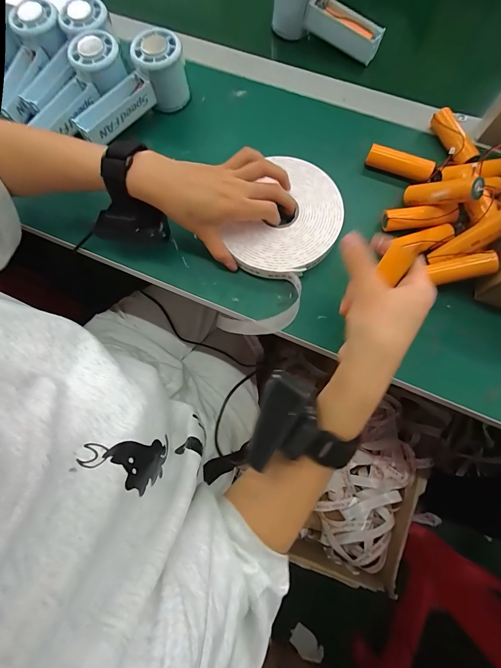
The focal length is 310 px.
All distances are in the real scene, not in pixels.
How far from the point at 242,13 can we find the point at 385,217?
889 millimetres

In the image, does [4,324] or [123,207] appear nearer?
[4,324]

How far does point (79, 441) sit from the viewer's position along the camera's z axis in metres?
0.193

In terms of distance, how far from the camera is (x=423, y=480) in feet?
2.100

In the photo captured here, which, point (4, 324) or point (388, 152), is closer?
point (4, 324)

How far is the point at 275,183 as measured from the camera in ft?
1.006

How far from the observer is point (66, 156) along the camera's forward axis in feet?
0.918

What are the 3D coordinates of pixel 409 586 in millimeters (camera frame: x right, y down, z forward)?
(394, 623, 758)

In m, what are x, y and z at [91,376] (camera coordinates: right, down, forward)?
(-0.122, 0.033, 0.236)

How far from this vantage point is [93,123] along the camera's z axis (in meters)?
0.345

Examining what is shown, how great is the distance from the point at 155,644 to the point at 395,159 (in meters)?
0.445

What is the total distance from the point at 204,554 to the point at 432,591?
84.3cm

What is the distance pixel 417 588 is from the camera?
0.747 metres

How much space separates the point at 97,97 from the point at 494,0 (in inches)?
24.48

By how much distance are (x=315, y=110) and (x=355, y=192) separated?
12.5 centimetres

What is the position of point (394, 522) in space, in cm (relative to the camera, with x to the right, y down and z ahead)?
(30.2, 39.6, 64.6)

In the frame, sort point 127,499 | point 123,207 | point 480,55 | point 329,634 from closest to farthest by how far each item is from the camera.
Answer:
point 127,499, point 123,207, point 480,55, point 329,634

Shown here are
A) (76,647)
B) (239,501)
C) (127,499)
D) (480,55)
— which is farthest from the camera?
(480,55)

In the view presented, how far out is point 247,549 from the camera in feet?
0.793

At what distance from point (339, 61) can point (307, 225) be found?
0.266 metres

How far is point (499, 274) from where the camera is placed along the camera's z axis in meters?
0.285

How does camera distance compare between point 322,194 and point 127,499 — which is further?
point 322,194

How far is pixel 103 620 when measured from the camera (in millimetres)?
132
